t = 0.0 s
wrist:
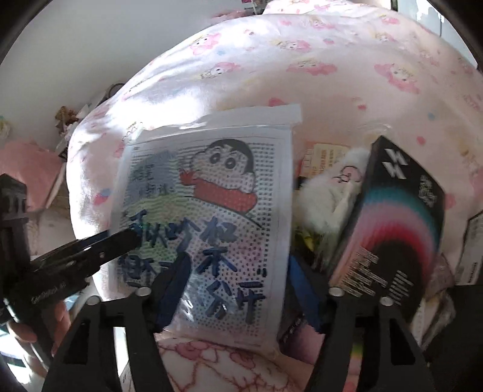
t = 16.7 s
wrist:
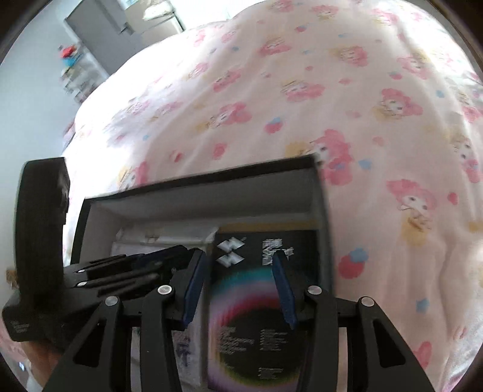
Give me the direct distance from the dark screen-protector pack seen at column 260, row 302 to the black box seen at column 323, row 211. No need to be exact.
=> 4 inches.
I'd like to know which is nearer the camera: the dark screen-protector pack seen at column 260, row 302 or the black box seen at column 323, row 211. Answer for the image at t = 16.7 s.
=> The black box.
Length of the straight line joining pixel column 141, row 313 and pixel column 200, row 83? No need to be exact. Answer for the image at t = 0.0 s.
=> 12 inches.
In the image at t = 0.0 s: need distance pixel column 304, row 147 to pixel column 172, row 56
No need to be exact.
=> 15 inches.
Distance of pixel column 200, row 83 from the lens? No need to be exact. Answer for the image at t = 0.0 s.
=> 10 inches.
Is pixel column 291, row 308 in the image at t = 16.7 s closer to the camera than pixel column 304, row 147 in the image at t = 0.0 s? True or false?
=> True.
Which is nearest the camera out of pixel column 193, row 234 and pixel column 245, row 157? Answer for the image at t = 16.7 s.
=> Pixel column 193, row 234.
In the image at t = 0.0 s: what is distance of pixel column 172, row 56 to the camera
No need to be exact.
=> 12 inches.
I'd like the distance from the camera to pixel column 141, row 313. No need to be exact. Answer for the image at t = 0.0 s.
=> 2 inches.
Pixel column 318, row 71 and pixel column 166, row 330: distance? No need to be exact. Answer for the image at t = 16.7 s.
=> 18 inches.
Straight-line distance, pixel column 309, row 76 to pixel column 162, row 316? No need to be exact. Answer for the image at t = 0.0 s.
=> 12 inches.
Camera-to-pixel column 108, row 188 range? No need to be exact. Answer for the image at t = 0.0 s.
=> 8 inches.
